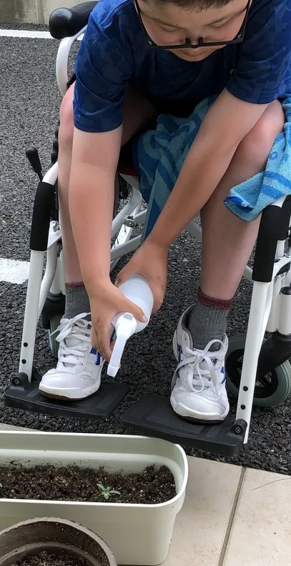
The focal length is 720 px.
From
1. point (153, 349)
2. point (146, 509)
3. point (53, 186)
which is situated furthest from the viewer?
point (153, 349)

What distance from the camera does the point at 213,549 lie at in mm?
1249

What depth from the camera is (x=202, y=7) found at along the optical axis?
38.3 inches

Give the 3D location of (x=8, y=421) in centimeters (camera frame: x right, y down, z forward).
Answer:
(-28, 28, 151)

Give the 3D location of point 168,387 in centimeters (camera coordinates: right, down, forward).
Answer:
(5, 23, 160)

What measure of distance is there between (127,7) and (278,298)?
1.93 feet

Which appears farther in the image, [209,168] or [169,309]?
[169,309]

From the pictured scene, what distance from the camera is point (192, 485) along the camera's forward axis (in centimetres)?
136

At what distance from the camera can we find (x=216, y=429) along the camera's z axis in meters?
1.24

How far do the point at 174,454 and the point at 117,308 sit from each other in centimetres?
27

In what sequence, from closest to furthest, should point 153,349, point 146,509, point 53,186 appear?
1. point 146,509
2. point 53,186
3. point 153,349

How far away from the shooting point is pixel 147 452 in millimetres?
1259

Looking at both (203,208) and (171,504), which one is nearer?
(171,504)

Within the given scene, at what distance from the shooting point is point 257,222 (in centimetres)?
126

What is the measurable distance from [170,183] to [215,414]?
1.35 ft

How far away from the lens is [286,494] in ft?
4.42

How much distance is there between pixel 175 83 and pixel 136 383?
26.7 inches

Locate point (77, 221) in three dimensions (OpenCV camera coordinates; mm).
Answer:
(-116, -104, 1227)

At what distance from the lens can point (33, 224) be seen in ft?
4.27

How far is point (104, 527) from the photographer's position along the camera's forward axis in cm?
115

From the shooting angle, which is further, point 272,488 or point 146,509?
point 272,488

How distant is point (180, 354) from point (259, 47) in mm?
572

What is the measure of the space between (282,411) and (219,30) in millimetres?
828
